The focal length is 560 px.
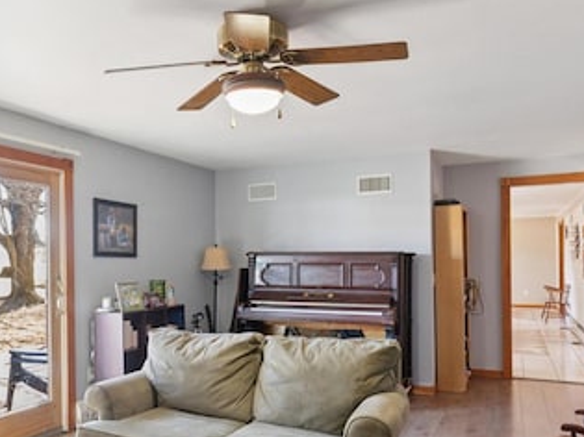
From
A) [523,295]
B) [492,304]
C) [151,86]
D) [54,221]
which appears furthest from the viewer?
[523,295]

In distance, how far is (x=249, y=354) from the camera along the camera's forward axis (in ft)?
10.00

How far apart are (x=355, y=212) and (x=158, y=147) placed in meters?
2.12

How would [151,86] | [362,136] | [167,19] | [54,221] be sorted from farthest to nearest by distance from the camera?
[362,136], [54,221], [151,86], [167,19]

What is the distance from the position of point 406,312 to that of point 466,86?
249cm

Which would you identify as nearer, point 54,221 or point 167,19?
point 167,19

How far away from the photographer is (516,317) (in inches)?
482

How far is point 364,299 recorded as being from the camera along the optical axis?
5372mm

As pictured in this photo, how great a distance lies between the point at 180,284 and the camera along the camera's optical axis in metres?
5.74

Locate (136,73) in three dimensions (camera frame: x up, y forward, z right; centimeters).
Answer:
(82, 319, -90)

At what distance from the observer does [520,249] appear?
14.1 meters

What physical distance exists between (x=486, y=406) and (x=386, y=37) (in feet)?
11.7

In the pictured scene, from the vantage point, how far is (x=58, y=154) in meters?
4.23

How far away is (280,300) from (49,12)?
12.4 feet

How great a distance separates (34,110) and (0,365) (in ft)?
5.96

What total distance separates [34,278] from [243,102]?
251 cm

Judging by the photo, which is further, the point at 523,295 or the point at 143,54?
the point at 523,295

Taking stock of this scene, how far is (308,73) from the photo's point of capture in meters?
3.35

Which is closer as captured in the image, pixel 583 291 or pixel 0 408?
pixel 0 408

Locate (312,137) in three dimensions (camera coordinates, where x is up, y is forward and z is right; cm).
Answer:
(68, 500, 15)

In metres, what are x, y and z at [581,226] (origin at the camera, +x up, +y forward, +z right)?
(-0.19, 10.13, 4.74)

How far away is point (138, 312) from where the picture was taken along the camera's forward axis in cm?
462

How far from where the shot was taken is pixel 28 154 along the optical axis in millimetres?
3924
